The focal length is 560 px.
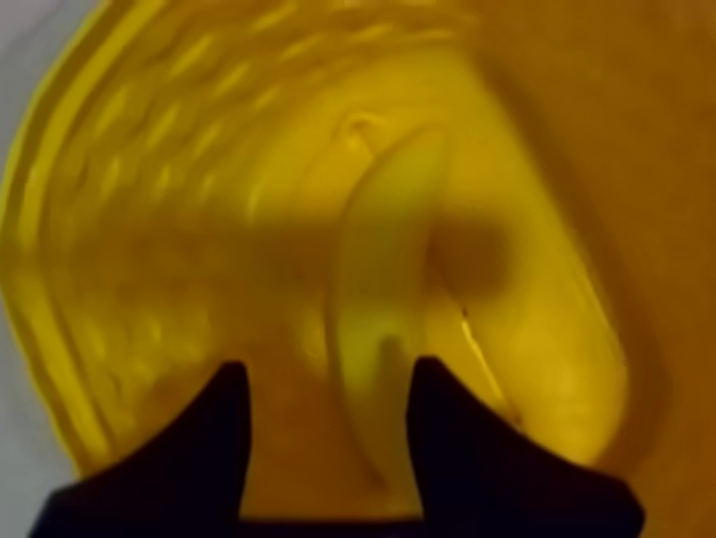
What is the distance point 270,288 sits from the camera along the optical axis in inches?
8.22

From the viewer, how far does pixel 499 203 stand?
0.202 metres

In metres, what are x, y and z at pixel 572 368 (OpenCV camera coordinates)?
(0.082, 0.037, 0.196)

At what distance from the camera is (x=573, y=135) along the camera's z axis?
17.8 centimetres

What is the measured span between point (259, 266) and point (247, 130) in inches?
2.02

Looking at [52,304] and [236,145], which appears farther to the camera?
[236,145]

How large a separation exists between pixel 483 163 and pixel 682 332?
9.6cm

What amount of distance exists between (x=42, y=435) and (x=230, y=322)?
0.517 ft

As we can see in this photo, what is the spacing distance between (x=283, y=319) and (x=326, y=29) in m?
0.108

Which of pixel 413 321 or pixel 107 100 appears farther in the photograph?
pixel 413 321

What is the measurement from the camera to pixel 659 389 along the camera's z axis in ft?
0.595

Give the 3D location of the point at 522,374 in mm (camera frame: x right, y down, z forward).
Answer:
(62, 39, 200)

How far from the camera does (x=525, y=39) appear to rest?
0.171m

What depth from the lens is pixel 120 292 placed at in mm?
165

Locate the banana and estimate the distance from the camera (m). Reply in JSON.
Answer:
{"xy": [385, 329], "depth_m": 0.202}

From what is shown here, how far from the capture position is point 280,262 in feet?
0.690

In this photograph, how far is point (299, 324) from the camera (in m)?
0.213
